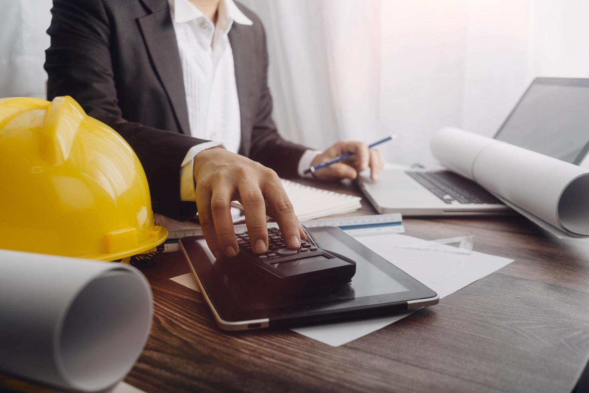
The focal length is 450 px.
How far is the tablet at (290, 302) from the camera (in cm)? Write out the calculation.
Opposite edges: (209, 308), (435, 292)
Real span ≈ 22.6 cm
Span in pixels = √((435 - 209)² + (308 - 292)²) = 227 px
Distance = focal length × real span / span in pixels = 450 × 22.6 / 227 = 44.8 cm
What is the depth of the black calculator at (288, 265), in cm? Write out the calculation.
Opposite edges: (234, 259), (355, 262)
Real span ≈ 12.6 cm
Span in pixels = √((355 - 234)² + (262 - 259)²) = 121 px
Distance = focal length × real span / span in pixels = 450 × 12.6 / 121 = 46.9 cm
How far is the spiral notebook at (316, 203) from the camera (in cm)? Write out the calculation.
Opposite edges: (283, 188), (361, 206)
Real span ≈ 15.6 cm
Span in pixels = √((361 - 283)² + (206 - 188)²) = 80 px
Distance = focal length × real span / span in pixels = 450 × 15.6 / 80 = 87.8 cm
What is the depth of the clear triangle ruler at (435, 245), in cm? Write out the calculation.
Opposite edges: (396, 246), (473, 246)
Real span ≈ 11.7 cm
Span in pixels = 473 - 396 = 77 px
Distance = focal length × real span / span in pixels = 450 × 11.7 / 77 = 68.4 cm
